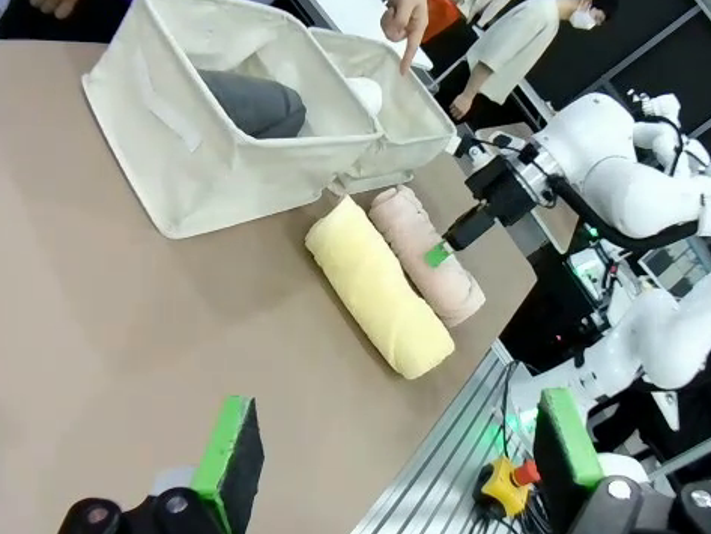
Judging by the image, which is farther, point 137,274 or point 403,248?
point 403,248

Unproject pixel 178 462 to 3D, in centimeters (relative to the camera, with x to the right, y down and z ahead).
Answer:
(-13.5, 14.7, 37.9)

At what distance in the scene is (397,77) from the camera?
0.951 m

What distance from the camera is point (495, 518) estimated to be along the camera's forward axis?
0.835 m

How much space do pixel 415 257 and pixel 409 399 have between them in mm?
213

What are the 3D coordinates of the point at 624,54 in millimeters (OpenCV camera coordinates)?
(2045, -1631, 3603)

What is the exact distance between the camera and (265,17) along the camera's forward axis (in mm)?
630

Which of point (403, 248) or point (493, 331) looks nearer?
point (403, 248)

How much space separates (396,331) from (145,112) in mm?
350

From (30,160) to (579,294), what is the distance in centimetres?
195.4

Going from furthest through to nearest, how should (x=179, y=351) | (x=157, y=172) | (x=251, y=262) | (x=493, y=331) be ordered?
(x=493, y=331)
(x=251, y=262)
(x=157, y=172)
(x=179, y=351)

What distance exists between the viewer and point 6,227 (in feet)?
1.215

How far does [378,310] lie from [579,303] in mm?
1622

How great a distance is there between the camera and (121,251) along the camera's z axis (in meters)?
0.448

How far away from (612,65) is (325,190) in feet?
12.576

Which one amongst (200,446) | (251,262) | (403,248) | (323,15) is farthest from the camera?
(323,15)

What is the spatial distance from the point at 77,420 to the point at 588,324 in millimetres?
1984

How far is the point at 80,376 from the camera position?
359 mm

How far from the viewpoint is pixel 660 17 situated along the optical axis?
336.7 cm

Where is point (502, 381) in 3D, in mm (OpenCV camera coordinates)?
(317, 249, 1133)

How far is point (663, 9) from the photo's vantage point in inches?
131.40

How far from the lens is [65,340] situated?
36.4 cm

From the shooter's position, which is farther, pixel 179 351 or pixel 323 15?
pixel 323 15
